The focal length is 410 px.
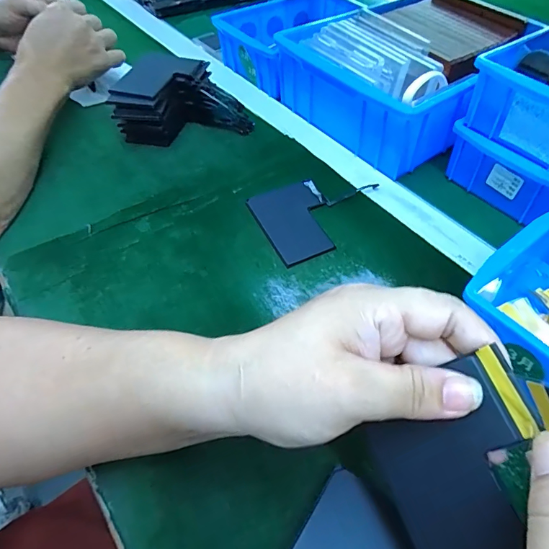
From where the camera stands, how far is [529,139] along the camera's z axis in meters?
0.324

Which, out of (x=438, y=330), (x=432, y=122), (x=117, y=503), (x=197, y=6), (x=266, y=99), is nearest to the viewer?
(x=438, y=330)

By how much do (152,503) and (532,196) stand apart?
14.36 inches

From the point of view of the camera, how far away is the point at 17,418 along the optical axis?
0.676 ft

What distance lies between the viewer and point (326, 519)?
0.220 meters

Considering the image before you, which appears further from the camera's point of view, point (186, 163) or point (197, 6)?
point (197, 6)

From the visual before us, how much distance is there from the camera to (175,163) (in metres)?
0.422

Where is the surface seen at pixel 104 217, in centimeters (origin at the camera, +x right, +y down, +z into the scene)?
(-14.9, -5.3, 38.0)

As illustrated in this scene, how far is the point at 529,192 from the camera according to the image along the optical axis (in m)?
0.343

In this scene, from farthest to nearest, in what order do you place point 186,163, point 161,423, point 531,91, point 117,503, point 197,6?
point 197,6
point 186,163
point 531,91
point 117,503
point 161,423

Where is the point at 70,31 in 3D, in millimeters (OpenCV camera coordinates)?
(-211, -256, 435)

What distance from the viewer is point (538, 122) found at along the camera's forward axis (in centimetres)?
31.2

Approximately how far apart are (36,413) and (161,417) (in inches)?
2.39

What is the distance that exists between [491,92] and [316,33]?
8.80 inches

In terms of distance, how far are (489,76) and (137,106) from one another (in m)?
0.318

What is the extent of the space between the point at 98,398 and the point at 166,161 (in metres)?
0.290

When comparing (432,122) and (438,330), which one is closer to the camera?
(438,330)

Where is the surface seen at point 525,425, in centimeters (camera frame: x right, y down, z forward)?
(9.6, 5.7, 15.4)

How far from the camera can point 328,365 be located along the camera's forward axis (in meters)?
0.157

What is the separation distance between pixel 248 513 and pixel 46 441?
110mm

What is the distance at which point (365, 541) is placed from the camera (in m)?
0.214

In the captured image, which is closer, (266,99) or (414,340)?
(414,340)

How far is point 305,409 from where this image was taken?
15.8 centimetres
